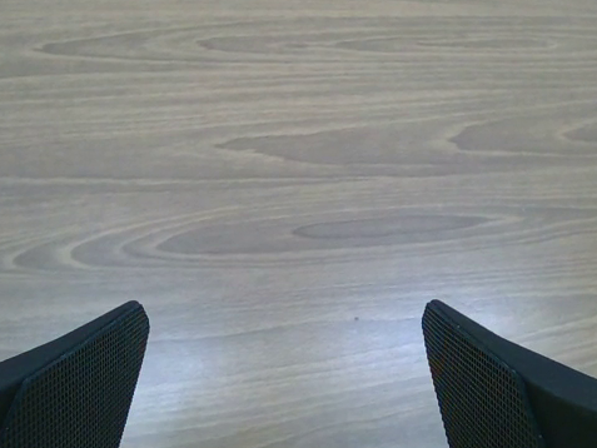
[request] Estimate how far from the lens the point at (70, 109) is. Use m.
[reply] Approx. 0.367m.
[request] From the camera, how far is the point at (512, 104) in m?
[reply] Approx. 0.430m.
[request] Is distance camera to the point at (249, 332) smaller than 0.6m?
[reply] Yes.
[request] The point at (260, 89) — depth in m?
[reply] Approx. 0.397m.
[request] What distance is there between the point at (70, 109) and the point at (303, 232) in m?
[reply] Approx. 0.194m.
